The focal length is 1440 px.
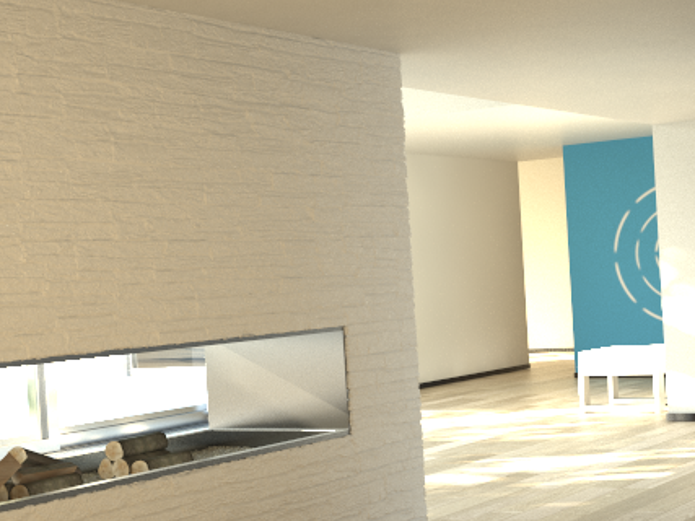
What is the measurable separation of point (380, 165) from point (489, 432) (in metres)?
4.13

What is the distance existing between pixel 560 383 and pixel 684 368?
376 centimetres

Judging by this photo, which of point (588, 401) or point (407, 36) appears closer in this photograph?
point (407, 36)

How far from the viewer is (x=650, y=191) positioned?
13096 millimetres

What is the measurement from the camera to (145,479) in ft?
14.7

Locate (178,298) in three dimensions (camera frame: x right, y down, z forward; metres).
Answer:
(-0.54, 0.12, 4.65)

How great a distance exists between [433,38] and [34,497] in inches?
94.6

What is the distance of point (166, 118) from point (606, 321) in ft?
30.4

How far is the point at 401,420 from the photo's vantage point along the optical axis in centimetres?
570

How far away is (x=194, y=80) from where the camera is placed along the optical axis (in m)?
4.77

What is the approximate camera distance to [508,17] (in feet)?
16.9

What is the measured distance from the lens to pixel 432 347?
536 inches

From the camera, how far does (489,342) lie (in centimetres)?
1455

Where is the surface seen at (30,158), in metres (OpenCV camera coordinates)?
(-0.90, -0.29, 4.15)

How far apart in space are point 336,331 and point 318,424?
0.37 meters

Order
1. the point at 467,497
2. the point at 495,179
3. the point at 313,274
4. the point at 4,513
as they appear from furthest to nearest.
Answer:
the point at 495,179
the point at 467,497
the point at 313,274
the point at 4,513

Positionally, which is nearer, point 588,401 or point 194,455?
point 194,455

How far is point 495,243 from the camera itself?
14.8 metres

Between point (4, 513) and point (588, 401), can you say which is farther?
point (588, 401)

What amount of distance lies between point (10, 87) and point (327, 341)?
1.79 metres

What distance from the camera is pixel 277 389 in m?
5.60

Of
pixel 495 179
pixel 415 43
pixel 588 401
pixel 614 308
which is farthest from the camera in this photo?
pixel 495 179

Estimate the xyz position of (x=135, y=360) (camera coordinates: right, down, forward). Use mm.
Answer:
(-1562, 741, 10697)
